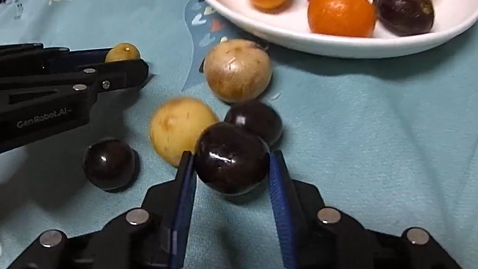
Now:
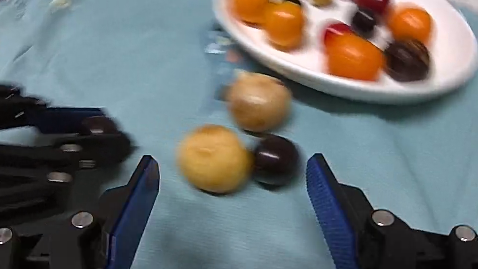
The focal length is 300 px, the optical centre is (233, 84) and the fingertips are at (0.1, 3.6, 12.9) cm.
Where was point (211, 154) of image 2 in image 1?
[174, 127]
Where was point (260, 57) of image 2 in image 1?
[239, 22]
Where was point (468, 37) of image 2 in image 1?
out of view
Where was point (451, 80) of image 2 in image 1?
[456, 28]
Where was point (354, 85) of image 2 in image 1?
[342, 42]
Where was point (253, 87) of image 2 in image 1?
[227, 54]
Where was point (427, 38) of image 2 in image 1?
out of view
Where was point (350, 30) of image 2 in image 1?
out of view
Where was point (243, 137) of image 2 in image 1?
[220, 108]
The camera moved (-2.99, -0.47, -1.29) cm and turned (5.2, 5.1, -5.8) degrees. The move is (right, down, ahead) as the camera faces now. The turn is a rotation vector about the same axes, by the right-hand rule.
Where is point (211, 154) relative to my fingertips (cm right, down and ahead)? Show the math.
In image 1: (174, 127)
Lens distortion: small
Without the rotation = (174, 127) rotated by (-5.2, -5.1, 5.8) degrees = (139, 149)
Disparity in x = 139 - 211 = -72 px
Pixels from centre = 139 - 233 = -94 px
Depth = (focal length · move right - pixels from centre · move ahead) / disparity = (300 · (-2.99) - (-94) · (-1.29)) / (-72) = (-897 - 121.26) / (-72) = -1018.26 / (-72) = 14.1 cm
Right of the camera = (x - centre x) · depth / focal length = (211 - 233) · 14.1 / 300 = -1.0 cm
Down from the camera = (y - centre y) · depth / focal length = (154 - 84) · 14.1 / 300 = 3.3 cm
From the fingertips = (right, down, depth) - fingertips = (-1.0, 3.3, 14.1) - (0.1, 3.6, 12.9) = (-1.1, -0.3, 1.2) cm
Between the fingers? maybe
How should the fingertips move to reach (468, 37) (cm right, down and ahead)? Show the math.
In image 1: out of view, so can't triangulate
Estimated depth ≈ 21.4 cm
Right of the camera ≈ 21.9 cm
Down from the camera ≈ -4.4 cm
From the fingertips = (right, down, depth) - fingertips = (21.9, -4.4, 21.4) - (0.1, 3.6, 12.9) = (21.8, -8.0, 8.5) cm
Between the fingers? no
